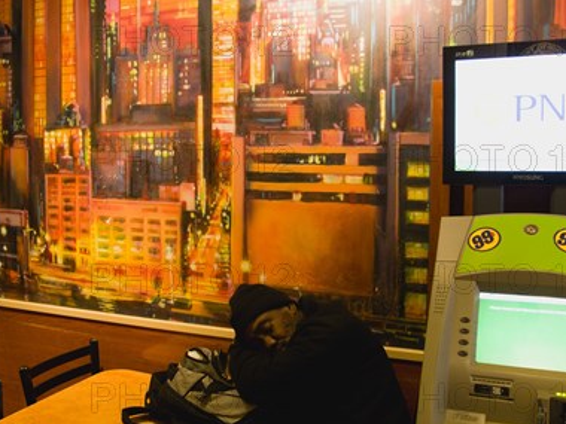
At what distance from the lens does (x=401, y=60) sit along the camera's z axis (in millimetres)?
2497

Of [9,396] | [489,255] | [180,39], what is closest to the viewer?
[489,255]

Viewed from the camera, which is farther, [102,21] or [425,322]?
[102,21]

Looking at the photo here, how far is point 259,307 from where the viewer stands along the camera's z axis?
2.18 metres

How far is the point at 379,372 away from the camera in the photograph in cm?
204

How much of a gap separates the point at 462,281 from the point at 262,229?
1165 millimetres

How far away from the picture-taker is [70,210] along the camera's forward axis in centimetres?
317

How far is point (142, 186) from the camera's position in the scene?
298 cm

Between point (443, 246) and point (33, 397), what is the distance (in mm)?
1683

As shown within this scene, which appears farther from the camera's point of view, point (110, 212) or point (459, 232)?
point (110, 212)

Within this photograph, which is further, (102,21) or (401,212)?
(102,21)

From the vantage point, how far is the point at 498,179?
1.86 meters

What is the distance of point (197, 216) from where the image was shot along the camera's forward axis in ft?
9.41

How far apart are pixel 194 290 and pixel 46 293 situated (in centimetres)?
97

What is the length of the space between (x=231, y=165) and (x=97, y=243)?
3.00 ft

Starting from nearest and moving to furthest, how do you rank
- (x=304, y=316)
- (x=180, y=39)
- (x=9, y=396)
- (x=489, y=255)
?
(x=489, y=255) → (x=304, y=316) → (x=180, y=39) → (x=9, y=396)

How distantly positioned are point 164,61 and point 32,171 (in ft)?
3.41

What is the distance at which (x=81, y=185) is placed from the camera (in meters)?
3.13

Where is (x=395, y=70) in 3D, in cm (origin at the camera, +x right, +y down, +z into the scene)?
(46, -59, 251)

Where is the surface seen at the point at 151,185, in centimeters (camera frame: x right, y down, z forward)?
(-67, -14, 296)

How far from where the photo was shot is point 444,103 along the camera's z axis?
1.91m

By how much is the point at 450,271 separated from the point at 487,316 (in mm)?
157

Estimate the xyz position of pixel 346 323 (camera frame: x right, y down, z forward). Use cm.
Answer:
(20, 36, 198)
